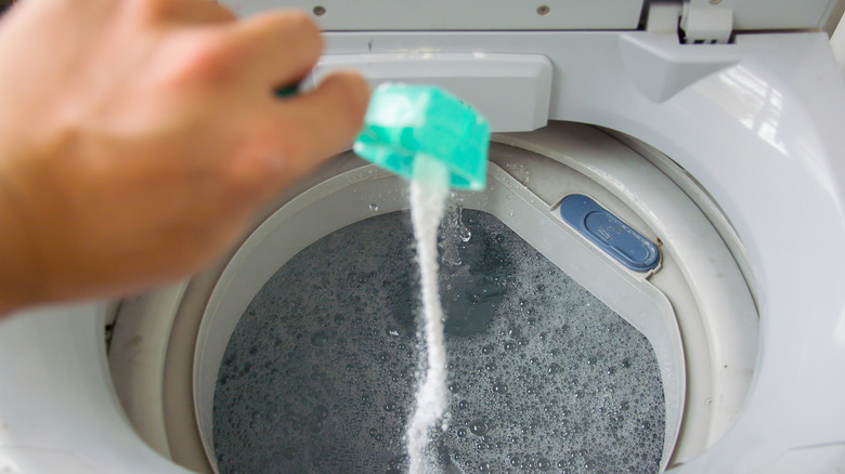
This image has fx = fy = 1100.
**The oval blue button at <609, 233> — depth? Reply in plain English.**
From where the picture was taken, the oval blue button at <609, 233> is about 73.6 centimeters away.

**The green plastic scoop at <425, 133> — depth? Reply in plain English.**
Looking through the camera, the green plastic scoop at <425, 133> is about 49.2 centimeters away.

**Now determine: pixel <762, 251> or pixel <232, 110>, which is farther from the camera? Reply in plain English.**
Looking at pixel <762, 251> and pixel <232, 110>, the one further back is pixel <762, 251>.

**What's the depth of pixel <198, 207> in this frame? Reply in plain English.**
The photo places pixel <198, 207> at a depth of 37.9 centimeters.

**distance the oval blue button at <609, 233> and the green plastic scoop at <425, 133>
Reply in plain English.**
The green plastic scoop at <425, 133> lies at a distance from the oval blue button at <609, 233> of about 27.7 centimeters.

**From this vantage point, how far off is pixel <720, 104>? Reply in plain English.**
The estimated depth of pixel <720, 104> from the camera is 62.8 centimeters.

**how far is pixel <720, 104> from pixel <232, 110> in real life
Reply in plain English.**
The Euclidean distance from pixel <232, 110> to pixel <720, 104> measures 34.1 centimeters.

